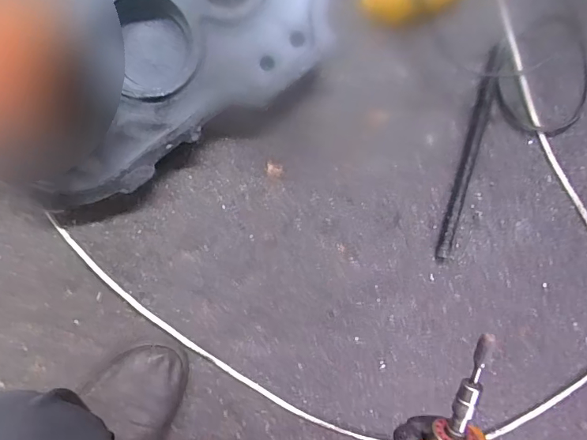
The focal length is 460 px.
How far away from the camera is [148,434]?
18.50 inches

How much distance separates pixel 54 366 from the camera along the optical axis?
1.670 ft

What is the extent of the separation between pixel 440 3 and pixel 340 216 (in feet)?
0.84

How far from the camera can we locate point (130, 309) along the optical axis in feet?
1.68

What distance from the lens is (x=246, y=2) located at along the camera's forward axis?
480 mm

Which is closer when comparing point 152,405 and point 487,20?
point 152,405

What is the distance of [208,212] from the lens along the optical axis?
0.52 meters

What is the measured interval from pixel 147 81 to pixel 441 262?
389mm

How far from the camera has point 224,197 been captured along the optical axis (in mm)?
522

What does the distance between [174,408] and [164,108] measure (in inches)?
12.94

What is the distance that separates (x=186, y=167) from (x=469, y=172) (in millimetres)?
329

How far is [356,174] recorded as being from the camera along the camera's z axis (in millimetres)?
535

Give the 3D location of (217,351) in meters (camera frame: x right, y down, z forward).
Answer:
(-0.089, 0.154, 0.525)

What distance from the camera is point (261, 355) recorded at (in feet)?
1.75

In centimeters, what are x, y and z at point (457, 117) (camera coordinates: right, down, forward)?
(19.0, -11.8, 54.0)

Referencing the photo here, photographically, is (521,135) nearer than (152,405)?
No

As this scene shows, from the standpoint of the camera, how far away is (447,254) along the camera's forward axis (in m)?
0.55

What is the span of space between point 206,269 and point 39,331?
200mm

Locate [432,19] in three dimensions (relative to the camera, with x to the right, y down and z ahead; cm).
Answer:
(15.4, -22.3, 52.3)

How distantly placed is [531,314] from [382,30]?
38.5 centimetres
